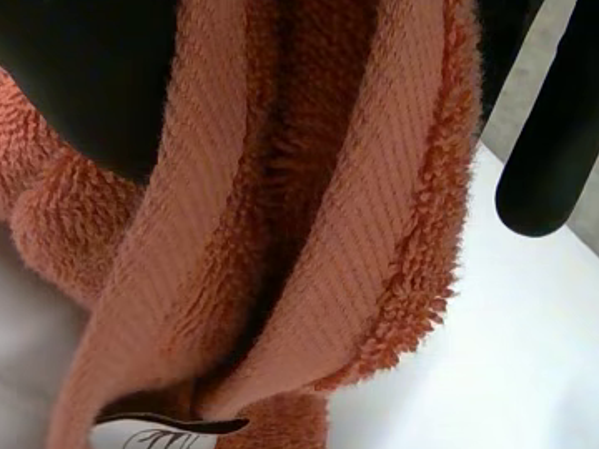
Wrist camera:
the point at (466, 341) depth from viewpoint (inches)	12.3
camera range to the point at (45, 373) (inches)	6.6
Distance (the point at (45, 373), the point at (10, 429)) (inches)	0.6
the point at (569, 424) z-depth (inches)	12.3
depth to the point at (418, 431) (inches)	9.8
